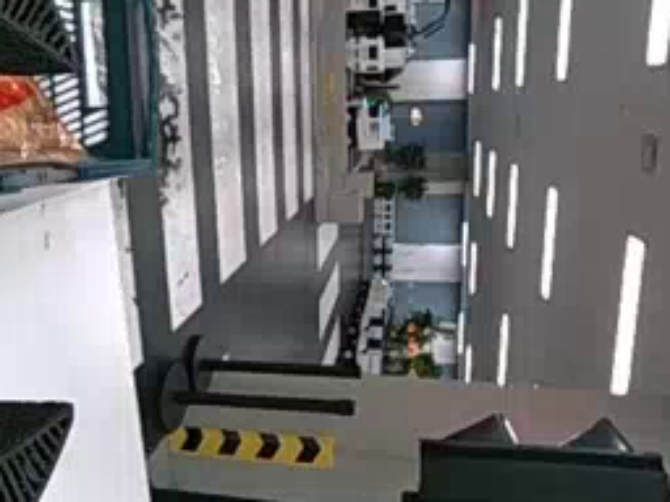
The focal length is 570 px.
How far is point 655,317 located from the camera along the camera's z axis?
380.6 cm

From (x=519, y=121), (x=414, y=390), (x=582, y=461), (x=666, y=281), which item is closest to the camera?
(x=582, y=461)

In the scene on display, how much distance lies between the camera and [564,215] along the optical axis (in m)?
5.99

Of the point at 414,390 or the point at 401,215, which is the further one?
the point at 401,215

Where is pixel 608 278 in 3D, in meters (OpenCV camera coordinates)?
(2.142, 0.213, 4.660)

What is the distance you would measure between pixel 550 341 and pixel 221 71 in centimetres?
469.4

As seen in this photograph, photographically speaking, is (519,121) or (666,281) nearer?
(666,281)

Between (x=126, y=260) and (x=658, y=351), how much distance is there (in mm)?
3287

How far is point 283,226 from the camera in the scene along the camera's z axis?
5.08 m

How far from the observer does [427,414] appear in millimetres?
2954

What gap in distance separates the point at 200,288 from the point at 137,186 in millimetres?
890

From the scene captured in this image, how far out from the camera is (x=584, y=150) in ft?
17.44

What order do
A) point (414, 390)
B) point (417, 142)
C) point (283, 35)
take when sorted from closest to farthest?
point (414, 390), point (283, 35), point (417, 142)

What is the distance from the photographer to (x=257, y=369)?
3012 millimetres

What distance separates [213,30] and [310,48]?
3.22m

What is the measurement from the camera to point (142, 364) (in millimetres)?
2420

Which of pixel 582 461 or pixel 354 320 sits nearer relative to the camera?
pixel 582 461

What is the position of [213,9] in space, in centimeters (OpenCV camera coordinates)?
(-69.6, -138.2, 314.7)

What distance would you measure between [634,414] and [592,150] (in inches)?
112.11

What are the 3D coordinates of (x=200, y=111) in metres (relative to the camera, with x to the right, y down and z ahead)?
(-0.728, -0.755, 2.987)

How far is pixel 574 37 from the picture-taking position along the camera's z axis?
568.0 centimetres

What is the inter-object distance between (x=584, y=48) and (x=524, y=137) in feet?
8.31

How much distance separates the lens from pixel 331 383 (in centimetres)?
340.1
